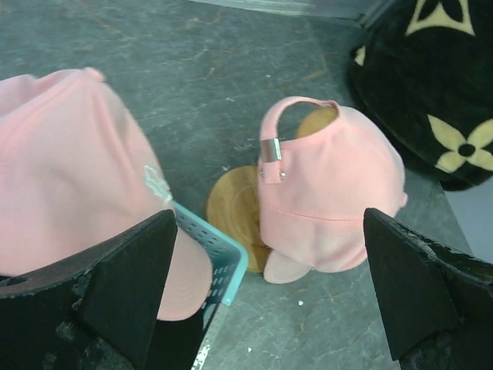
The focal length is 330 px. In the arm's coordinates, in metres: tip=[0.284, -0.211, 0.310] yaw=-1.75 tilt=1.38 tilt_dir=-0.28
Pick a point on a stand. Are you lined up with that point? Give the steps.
Stand: at (232, 213)
Going straight down, the gripper lands at: (153, 292)
Error right in the image ≈ 0.085 m
Error up in the image ≈ 0.105 m
Image right, in the arm's axes = (cos(yaw), sin(yaw)) = (cos(-1.75), sin(-1.75)) = (-0.178, -0.984)
Image up, in the arm's axes = (-sin(yaw), cos(yaw)) = (0.984, -0.178)
Move = error right × image right + error up × image up = 0.085 × (-0.178, -0.984) + 0.105 × (0.984, -0.178) = (0.088, -0.102) m
New position = tip + move = (0.284, -0.211) + (0.088, -0.102) = (0.372, -0.313) m
Length of the move = √(0.088² + (-0.102)²) = 0.135 m
Lined up (within 0.02 m)? 0.135 ≥ 0.02, so no
